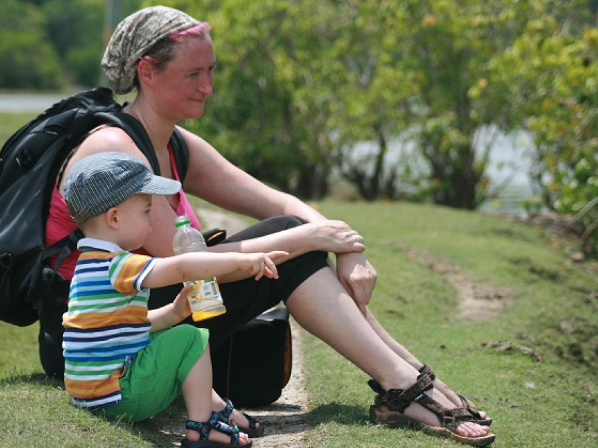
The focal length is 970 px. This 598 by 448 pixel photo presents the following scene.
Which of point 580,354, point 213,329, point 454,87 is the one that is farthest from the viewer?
point 454,87

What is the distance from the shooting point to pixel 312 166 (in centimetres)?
1491

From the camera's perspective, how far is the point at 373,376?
4.07 m

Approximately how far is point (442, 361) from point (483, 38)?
677cm

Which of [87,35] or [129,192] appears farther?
[87,35]

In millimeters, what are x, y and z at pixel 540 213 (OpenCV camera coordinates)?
(3493, -155, 14141)

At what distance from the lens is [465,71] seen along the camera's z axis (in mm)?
13250

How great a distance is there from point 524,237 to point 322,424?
25.2 ft

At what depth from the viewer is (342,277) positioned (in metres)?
4.24

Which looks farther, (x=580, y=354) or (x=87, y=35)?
(x=87, y=35)

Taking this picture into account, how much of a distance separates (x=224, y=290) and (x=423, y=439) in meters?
1.02

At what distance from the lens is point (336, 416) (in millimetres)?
4221

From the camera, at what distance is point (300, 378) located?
5.14 m

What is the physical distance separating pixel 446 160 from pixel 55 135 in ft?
33.9

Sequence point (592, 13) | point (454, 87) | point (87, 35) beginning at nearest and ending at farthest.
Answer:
1. point (592, 13)
2. point (454, 87)
3. point (87, 35)

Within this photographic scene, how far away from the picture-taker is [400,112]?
542 inches

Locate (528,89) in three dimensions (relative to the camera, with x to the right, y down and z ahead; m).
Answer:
(2.82, -1.65, 12.01)

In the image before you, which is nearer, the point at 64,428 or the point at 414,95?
the point at 64,428

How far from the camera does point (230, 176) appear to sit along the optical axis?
479 cm

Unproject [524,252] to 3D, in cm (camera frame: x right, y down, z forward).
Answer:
(223, 28, 967)

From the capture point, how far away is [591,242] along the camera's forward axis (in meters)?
10.7

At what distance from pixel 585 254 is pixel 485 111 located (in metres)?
3.28

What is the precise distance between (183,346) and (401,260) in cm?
521
